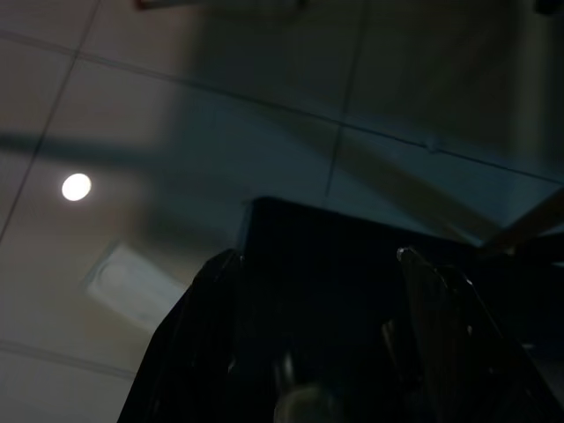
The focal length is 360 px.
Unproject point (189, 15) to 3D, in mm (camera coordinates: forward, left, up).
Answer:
(825, 223, 451)

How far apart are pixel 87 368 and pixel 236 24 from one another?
77.0 centimetres

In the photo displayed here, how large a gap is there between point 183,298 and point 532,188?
36.55 inches

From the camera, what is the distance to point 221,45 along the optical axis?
813mm

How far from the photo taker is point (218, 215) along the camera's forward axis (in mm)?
695

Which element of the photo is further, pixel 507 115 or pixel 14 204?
pixel 507 115

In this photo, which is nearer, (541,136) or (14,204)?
(14,204)

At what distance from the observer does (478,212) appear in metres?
0.774

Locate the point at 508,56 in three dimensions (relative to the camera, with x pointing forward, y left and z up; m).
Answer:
(0.873, -0.545, 0.376)

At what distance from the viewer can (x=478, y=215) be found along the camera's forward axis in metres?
0.771

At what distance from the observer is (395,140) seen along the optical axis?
789mm

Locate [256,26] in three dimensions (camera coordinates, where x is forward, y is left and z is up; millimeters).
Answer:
(830, 68, 427)

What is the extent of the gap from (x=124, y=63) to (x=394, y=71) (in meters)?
0.606

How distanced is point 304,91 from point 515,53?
54.1 centimetres

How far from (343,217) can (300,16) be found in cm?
49.6

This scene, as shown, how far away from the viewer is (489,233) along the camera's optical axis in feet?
2.504

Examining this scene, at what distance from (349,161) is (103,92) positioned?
0.536m

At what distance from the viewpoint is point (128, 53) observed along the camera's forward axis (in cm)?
78.0

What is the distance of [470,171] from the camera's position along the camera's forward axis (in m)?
0.800

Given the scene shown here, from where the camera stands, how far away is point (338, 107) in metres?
0.795

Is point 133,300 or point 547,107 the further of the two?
point 547,107
